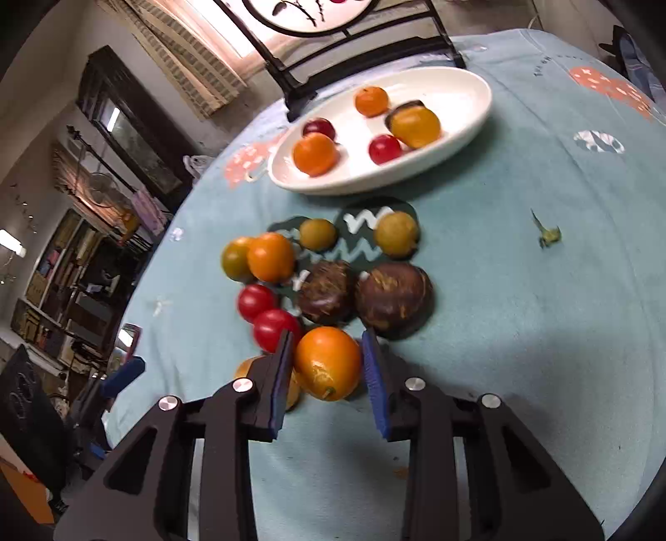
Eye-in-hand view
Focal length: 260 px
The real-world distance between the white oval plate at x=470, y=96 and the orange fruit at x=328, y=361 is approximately 0.274 meters.
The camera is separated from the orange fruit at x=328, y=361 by 0.101 meters.
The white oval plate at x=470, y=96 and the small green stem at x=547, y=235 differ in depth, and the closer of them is the small green stem.
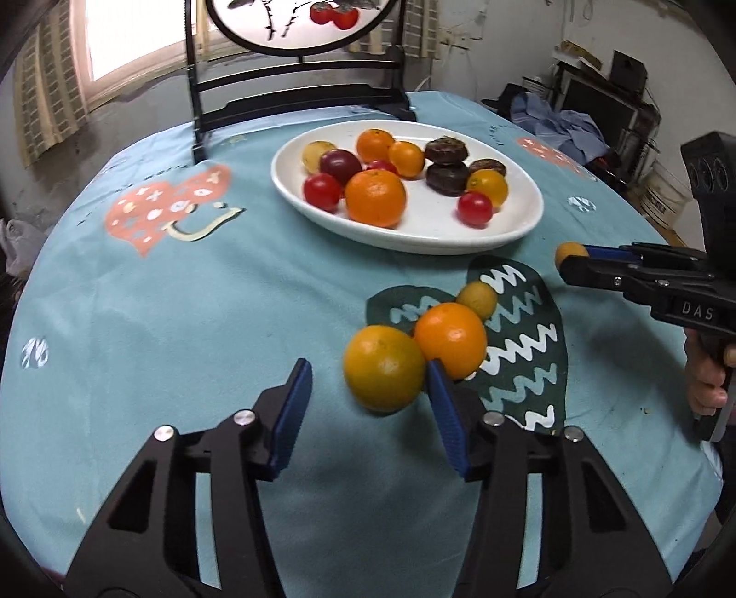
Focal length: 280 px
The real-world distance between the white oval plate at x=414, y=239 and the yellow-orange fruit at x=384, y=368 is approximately 0.080 meters.
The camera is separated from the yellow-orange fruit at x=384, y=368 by 0.112 meters.
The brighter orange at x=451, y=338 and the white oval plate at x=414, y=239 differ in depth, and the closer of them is the brighter orange.
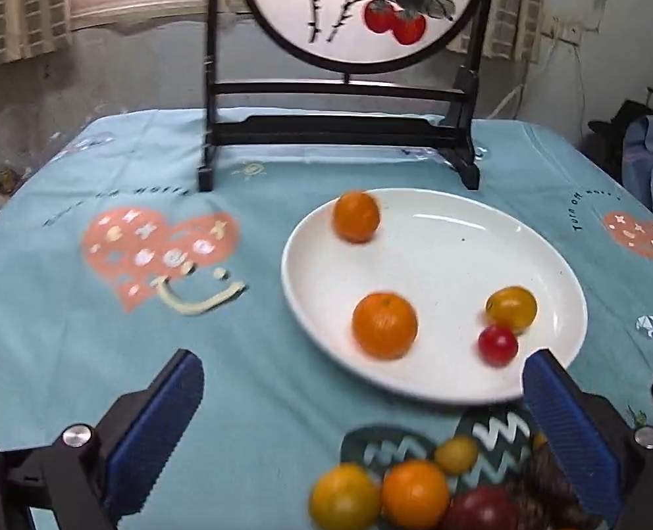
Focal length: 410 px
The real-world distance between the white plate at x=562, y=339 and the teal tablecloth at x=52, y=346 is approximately 0.394 meters.
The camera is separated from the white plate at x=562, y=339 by 0.275 meters.
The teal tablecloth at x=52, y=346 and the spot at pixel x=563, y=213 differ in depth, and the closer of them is the teal tablecloth at x=52, y=346.
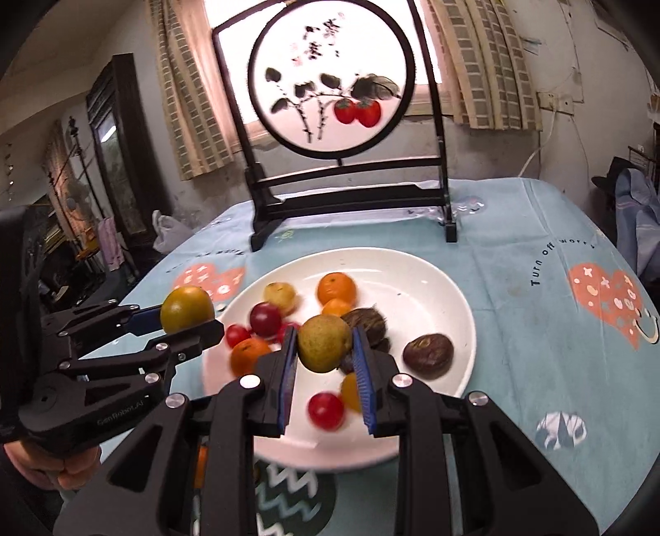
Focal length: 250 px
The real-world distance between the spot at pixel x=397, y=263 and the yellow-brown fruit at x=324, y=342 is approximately 0.203 meters.
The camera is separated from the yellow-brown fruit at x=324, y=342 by 0.105 meters.
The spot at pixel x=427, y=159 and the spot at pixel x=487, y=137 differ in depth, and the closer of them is the spot at pixel x=427, y=159.
